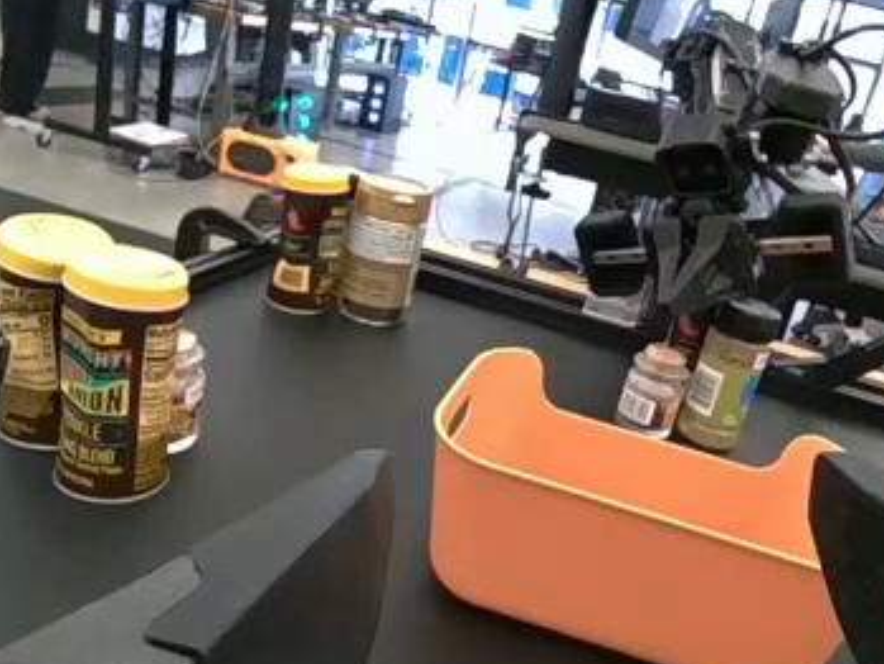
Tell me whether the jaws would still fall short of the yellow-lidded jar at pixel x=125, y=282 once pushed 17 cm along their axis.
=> yes
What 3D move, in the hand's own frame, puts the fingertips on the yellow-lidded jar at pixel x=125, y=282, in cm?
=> left 17.8, down 3.2, forward 23.5
